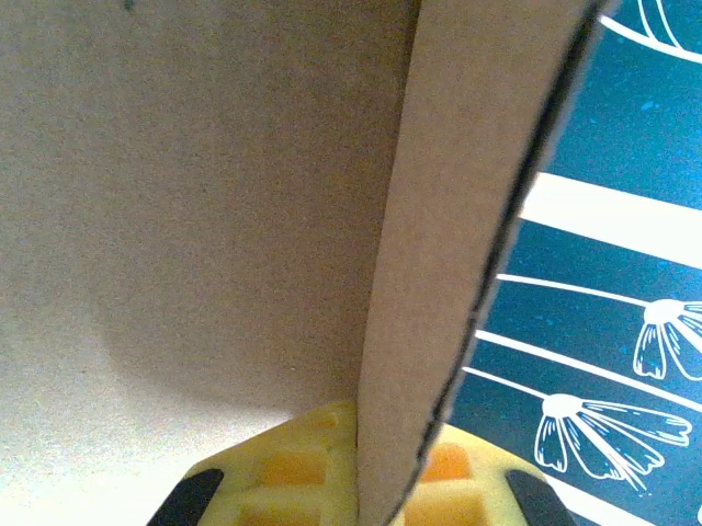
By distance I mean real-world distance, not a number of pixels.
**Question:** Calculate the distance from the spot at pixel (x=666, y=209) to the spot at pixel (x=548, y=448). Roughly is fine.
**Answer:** 30 cm

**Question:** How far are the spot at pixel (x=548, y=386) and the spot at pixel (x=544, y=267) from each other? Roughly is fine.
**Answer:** 14 cm

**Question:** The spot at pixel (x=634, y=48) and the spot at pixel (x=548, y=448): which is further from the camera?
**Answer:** The spot at pixel (x=548, y=448)

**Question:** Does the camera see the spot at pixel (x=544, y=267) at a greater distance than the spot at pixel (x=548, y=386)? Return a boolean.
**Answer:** False

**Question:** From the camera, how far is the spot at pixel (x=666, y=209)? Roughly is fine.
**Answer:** 32 cm

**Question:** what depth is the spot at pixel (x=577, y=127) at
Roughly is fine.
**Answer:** 32 cm

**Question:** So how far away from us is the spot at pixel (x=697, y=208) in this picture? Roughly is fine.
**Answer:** 31 cm

